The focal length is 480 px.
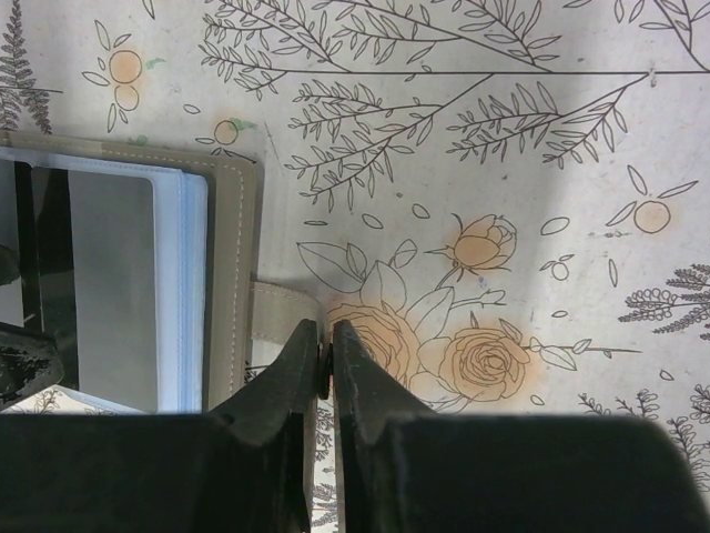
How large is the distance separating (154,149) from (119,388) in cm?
8.8

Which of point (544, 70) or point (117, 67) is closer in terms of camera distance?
point (544, 70)

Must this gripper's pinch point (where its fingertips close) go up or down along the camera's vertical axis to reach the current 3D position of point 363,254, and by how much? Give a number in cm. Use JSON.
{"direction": "up", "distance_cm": 2.4}

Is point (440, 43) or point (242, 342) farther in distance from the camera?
point (242, 342)

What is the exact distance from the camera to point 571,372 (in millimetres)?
154

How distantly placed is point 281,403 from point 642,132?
0.401ft

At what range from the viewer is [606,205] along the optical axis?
141mm

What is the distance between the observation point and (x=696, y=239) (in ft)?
0.456

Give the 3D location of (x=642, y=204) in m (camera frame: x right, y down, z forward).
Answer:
(0.081, -0.017, 0.140)

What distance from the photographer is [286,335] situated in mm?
165

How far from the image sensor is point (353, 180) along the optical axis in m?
0.153

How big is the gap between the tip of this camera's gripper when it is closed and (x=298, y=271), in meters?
0.026

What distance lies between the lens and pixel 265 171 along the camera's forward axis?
158 millimetres

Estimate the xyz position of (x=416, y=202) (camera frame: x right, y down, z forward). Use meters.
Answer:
(0.019, -0.020, 0.151)

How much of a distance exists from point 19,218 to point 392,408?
161 mm

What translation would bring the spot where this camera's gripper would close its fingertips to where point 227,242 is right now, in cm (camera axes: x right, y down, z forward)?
(-3.3, -2.8, 0.7)

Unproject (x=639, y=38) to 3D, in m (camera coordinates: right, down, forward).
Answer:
(0.075, -0.061, 0.131)

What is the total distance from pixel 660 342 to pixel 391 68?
11.5cm

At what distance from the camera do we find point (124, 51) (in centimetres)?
15.8

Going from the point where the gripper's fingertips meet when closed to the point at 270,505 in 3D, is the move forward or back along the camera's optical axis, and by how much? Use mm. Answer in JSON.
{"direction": "back", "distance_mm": 96}

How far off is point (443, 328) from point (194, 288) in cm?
8.3

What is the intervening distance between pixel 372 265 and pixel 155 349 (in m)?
0.080

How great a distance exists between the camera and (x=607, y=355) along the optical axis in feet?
0.493

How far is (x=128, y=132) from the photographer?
6.48 inches

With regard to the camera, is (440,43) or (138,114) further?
(138,114)
